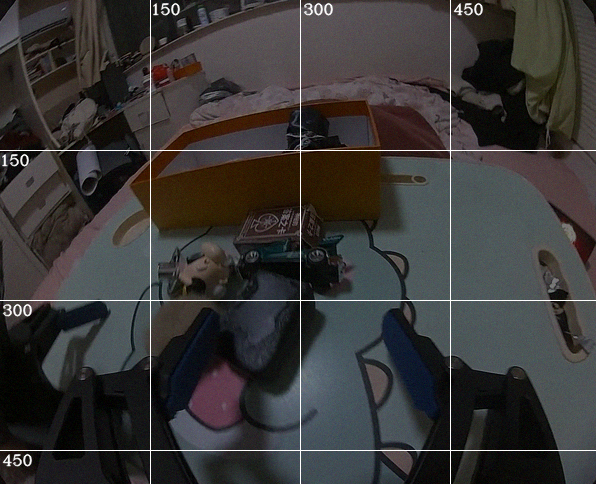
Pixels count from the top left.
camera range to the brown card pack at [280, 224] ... 17.9 cm
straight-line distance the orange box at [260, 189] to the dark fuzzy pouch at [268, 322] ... 10.8 cm
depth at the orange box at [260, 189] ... 18.9 cm
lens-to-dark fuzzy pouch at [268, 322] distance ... 11.8 cm
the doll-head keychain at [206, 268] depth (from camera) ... 14.9 cm
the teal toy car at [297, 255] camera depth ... 14.6 cm
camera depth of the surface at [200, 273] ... 14.7 cm
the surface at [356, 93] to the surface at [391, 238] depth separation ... 28.1 cm
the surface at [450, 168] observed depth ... 23.4 cm
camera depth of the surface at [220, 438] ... 9.8 cm
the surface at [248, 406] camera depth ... 11.1 cm
